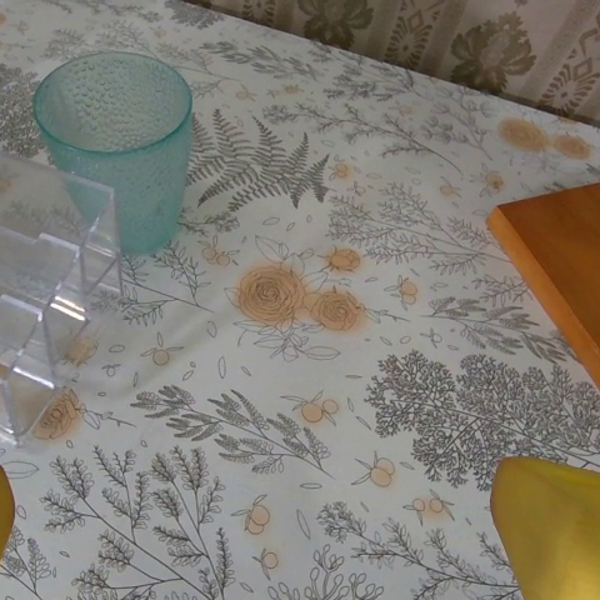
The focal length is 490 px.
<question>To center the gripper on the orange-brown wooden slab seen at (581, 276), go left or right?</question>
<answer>right</answer>
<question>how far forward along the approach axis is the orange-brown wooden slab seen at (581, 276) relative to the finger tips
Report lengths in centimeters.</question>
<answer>21.3</answer>
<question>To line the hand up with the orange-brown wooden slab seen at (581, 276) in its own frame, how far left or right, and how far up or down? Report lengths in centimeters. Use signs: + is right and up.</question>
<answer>(21.3, -4.5)</answer>
